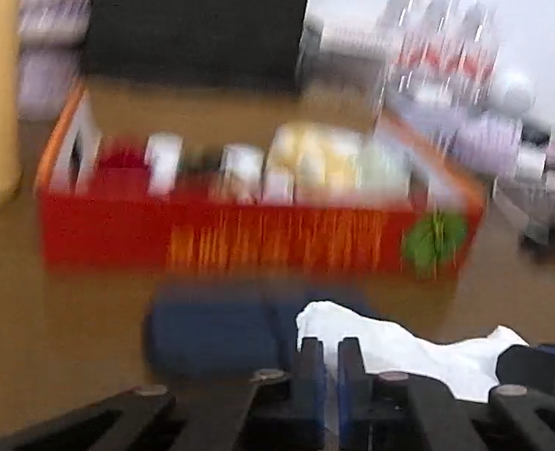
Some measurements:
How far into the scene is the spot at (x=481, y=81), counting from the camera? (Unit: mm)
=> 725 mm
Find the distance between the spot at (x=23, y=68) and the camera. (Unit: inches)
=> 22.5 in
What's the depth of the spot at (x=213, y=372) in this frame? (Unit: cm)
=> 27.1 cm
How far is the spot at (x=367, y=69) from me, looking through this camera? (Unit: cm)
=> 63.8 cm
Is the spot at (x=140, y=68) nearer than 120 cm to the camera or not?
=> yes
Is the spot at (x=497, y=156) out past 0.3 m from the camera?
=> yes
